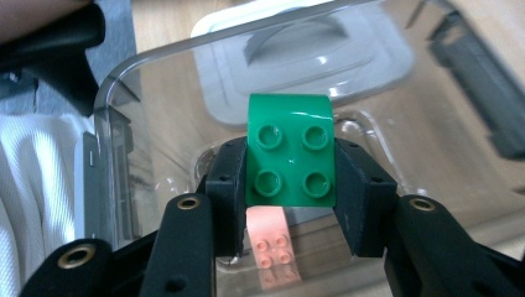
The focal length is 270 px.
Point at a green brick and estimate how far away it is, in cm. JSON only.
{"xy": [290, 173], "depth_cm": 10.3}
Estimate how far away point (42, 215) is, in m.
0.253
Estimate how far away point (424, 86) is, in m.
0.297
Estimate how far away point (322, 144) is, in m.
0.102
